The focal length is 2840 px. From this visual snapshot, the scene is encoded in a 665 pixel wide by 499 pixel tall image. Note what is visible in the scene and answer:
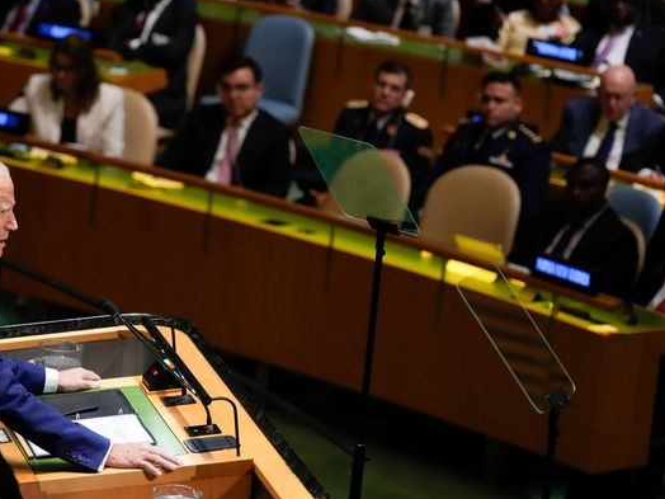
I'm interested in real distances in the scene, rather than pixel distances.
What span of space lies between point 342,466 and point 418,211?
2.64 meters

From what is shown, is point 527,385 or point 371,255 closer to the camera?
point 527,385

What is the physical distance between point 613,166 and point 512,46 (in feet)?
10.8

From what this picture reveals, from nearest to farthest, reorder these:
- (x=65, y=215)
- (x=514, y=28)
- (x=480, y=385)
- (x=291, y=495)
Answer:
(x=291, y=495), (x=480, y=385), (x=65, y=215), (x=514, y=28)

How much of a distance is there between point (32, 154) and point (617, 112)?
303 cm

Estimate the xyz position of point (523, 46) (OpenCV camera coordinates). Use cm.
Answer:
(112, -119, 1669)

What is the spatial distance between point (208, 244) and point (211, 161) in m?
1.65

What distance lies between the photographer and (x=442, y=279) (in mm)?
9969

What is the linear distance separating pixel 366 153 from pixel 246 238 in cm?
476

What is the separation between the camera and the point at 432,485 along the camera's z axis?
992 cm

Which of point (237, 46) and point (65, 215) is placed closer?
point (65, 215)

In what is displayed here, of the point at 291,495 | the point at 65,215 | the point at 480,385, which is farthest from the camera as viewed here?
the point at 65,215

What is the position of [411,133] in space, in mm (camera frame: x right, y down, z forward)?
(373, -543, 13374)

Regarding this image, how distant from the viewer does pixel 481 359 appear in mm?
9815

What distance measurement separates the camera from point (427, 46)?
1627 cm

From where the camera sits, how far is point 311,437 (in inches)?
418

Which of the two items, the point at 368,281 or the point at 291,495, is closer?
the point at 291,495

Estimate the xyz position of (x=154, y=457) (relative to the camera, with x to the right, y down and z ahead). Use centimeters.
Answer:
(-32, 38, 517)

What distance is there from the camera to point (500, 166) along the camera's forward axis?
12.3 metres

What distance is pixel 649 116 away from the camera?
13595 millimetres

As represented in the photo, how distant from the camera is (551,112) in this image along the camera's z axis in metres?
15.4

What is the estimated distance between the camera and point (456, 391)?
32.6 ft

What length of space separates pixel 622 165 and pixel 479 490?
3814 millimetres
